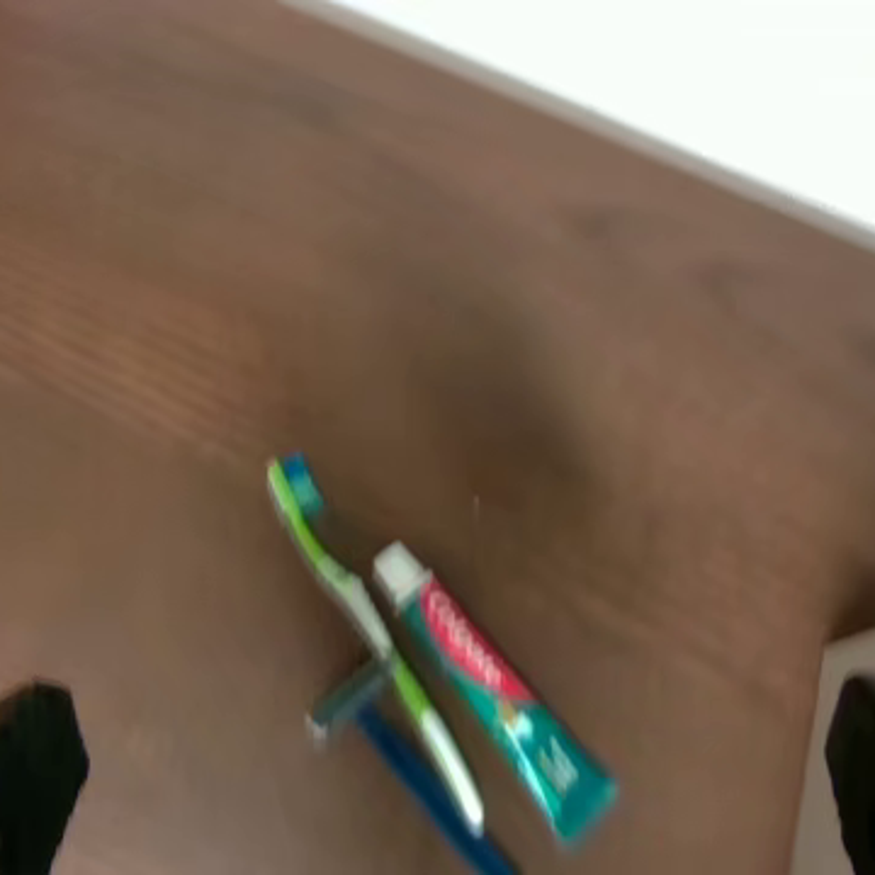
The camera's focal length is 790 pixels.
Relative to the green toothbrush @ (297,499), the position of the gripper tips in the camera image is lower.
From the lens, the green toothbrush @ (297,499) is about 376 mm away.
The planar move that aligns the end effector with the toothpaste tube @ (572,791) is 59 mm to the right and 212 mm down.
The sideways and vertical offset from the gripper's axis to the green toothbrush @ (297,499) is 66 mm to the left and 119 mm down.
